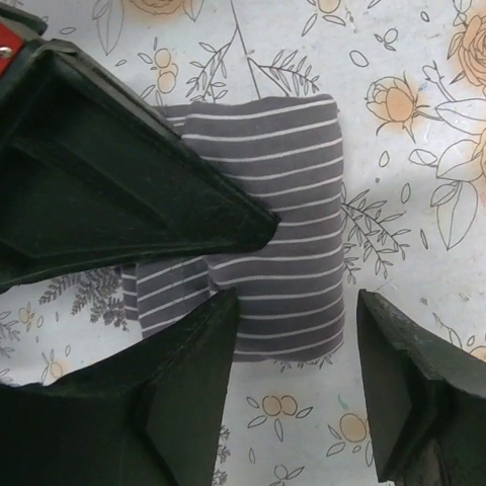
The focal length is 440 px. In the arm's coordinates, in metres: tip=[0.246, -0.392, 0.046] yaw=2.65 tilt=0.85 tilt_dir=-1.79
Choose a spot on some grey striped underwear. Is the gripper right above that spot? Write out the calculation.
Grey striped underwear: at (268, 141)
Spot straight below the gripper: (301, 298)
Offset right in the picture ≈ -0.009 m
Offset up in the picture ≈ 0.054 m
Picture right, in the arm's axes = (cos(yaw), sin(yaw)) = (cos(2.65), sin(2.65)) = (-0.882, 0.472)
Picture up, in the arm's axes = (-sin(yaw), cos(yaw)) = (-0.472, -0.882)
Move = offset right * picture right + offset up * picture up = -0.009 * (-0.882, 0.472) + 0.054 * (-0.472, -0.882) = (-0.018, -0.052) m
Goal = tip + move = (0.246, -0.392) + (-0.018, -0.052) = (0.228, -0.444) m
Distance to move = sqrt((-0.018)^2 + (-0.052)^2) = 0.055 m
Lined up (within 0.02 m)? 0.055 >= 0.02, so no
